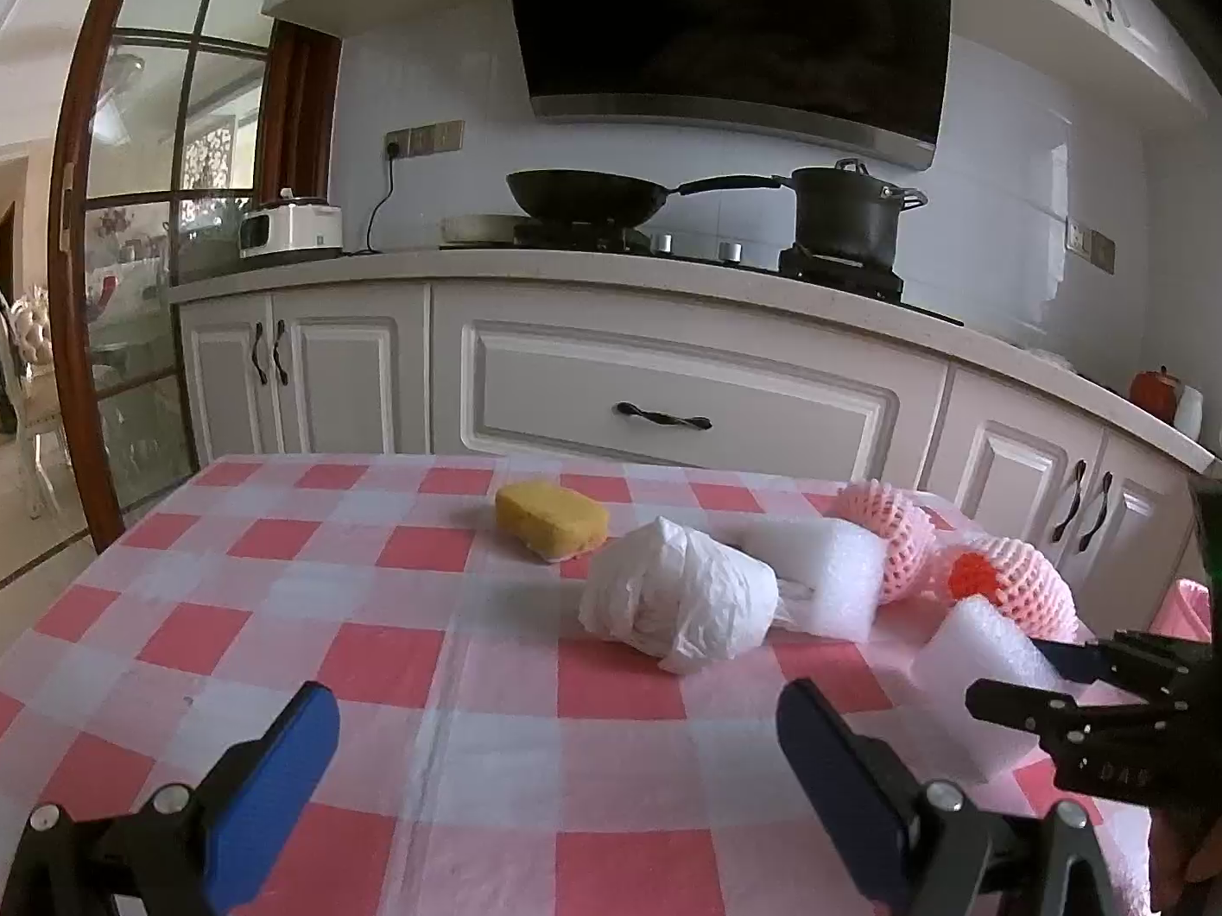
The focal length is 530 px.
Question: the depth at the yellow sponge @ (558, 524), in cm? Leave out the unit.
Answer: 31.8

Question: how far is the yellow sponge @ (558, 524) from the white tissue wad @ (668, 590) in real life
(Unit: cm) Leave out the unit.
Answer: 11.2

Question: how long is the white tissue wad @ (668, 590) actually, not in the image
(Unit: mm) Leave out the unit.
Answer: 92

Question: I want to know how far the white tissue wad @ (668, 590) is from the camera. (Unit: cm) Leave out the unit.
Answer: 22.0

